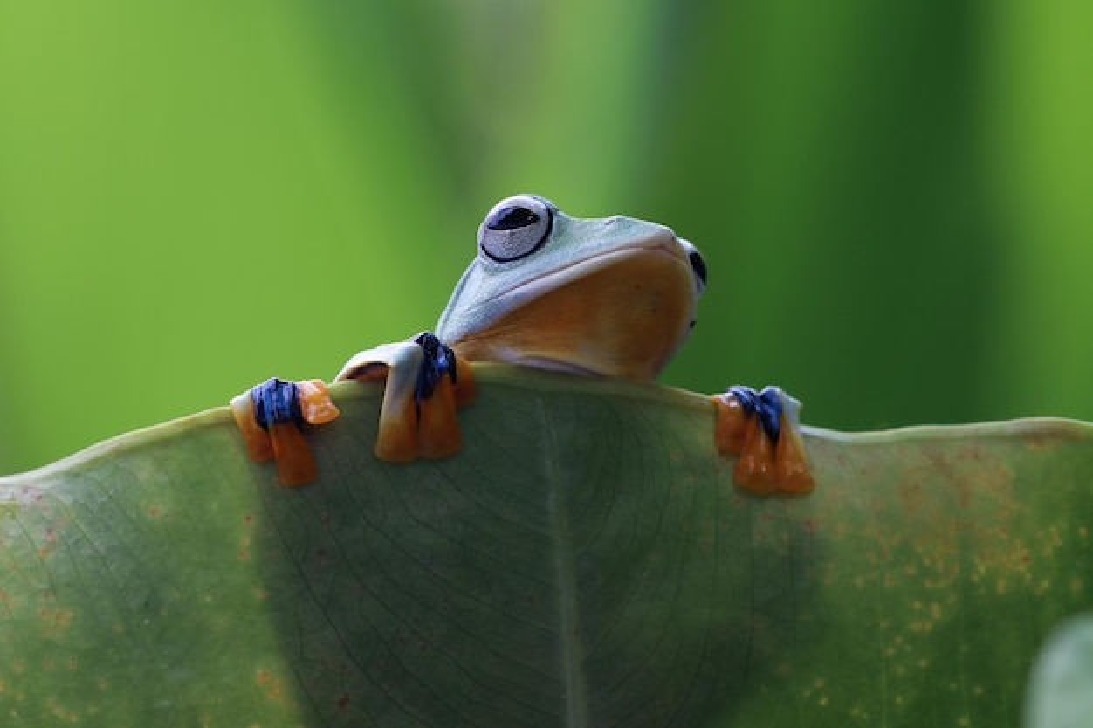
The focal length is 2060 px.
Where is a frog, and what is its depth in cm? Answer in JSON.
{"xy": [536, 325], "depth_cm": 19.7}
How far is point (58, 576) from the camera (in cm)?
15.1
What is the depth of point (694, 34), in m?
0.243
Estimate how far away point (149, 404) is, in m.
0.250
